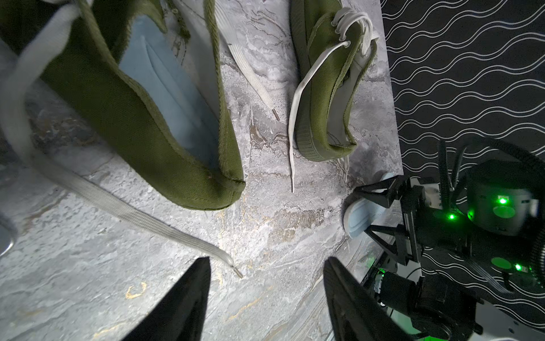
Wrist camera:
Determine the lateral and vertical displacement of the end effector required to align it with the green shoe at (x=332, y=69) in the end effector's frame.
right: 7.8cm / up: 7.7cm
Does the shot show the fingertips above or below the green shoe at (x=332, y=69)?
below
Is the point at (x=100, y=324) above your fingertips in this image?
nope
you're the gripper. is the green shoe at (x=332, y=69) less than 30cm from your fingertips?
yep
